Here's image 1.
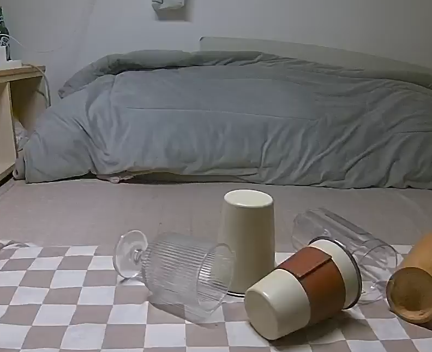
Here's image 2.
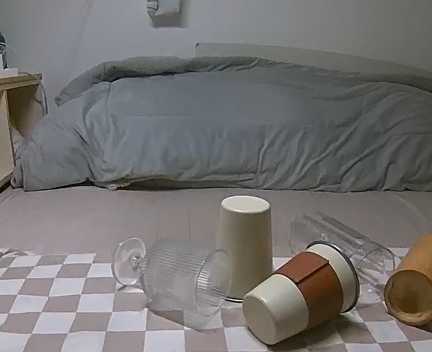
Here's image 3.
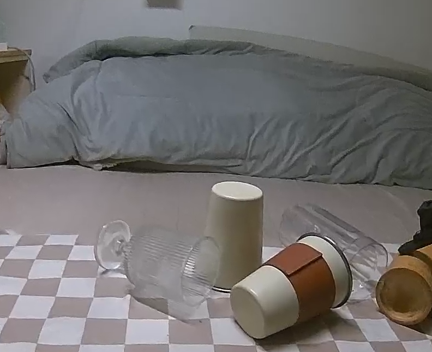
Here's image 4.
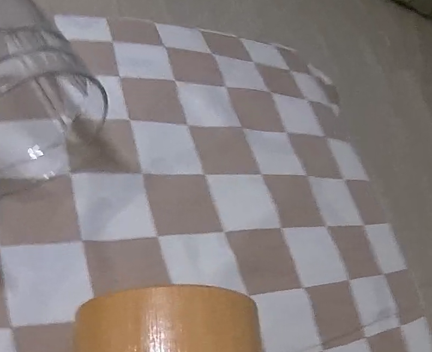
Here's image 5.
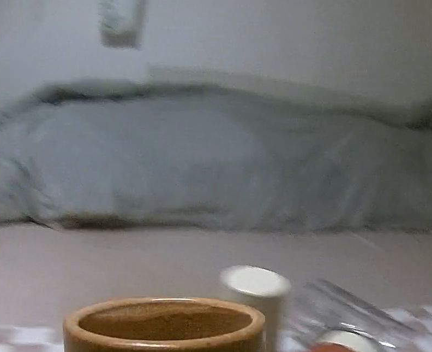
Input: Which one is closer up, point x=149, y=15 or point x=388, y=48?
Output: Point x=149, y=15.
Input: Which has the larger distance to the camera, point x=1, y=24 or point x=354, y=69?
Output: Point x=354, y=69.
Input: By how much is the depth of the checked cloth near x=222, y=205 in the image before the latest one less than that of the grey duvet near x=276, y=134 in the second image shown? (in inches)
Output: 35.3 inches.
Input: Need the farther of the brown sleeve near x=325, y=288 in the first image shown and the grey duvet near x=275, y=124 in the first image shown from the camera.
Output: The grey duvet.
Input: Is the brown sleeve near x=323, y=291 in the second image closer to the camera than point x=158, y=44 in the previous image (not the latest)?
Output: No.
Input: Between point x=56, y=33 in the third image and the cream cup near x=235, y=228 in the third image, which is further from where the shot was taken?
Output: Point x=56, y=33 in the third image.
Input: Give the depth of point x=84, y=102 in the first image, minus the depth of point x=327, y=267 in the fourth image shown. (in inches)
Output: 33.2 inches.
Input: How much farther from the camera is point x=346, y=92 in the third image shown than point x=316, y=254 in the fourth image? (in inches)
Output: 40.5 inches.
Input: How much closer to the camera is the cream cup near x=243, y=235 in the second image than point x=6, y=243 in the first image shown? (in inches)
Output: 6.4 inches.
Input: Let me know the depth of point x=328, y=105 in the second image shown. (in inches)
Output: 49.1 inches.
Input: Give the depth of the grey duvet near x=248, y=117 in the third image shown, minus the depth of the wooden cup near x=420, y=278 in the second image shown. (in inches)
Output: 28.2 inches.
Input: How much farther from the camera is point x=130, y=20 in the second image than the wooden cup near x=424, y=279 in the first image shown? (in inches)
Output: 37.9 inches.
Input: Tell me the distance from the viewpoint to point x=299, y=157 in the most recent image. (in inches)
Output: 45.2 inches.
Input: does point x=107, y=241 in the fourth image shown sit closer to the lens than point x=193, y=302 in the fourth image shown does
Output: No.
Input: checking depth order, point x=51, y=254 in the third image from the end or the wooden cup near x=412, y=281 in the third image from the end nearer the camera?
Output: The wooden cup near x=412, y=281 in the third image from the end.
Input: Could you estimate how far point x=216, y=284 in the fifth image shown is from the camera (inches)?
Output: 27.7 inches.
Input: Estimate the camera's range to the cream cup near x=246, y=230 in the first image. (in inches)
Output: 16.7 inches.
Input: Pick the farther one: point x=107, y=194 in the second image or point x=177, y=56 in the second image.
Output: Point x=177, y=56 in the second image.
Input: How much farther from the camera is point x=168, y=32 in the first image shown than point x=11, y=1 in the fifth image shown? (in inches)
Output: 9.6 inches.
